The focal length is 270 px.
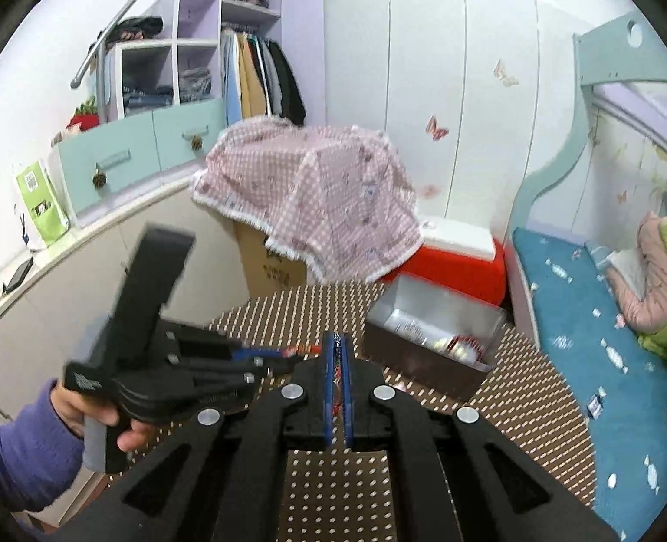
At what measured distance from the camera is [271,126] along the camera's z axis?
43.54 inches

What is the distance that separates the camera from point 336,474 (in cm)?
19.1

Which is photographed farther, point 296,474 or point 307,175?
point 307,175

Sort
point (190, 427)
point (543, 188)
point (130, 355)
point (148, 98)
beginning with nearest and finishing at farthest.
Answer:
point (190, 427) < point (130, 355) < point (148, 98) < point (543, 188)

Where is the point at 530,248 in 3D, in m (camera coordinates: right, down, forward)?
(0.968, -0.116, 1.057)

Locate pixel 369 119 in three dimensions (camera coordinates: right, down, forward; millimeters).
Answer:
(193, -827, 1286)

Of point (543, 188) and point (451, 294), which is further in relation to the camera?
point (543, 188)

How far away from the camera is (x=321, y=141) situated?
851mm

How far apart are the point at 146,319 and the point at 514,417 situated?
346 millimetres

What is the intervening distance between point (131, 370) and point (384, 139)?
1304 millimetres

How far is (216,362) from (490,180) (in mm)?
1491

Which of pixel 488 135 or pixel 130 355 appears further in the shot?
pixel 488 135

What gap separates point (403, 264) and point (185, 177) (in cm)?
104.5

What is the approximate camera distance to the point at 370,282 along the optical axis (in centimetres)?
42.5

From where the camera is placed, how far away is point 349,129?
3.606 feet

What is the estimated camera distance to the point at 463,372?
0.224 meters

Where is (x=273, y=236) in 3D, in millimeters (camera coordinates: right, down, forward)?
(-188, -109, 826)

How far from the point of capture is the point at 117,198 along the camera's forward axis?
2.146 feet

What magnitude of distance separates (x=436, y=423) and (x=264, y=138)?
1251mm

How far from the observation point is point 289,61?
114.5 cm

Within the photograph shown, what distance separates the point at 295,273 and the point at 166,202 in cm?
57.5

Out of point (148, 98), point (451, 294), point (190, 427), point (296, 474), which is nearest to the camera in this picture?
point (190, 427)

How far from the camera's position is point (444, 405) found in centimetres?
24.5
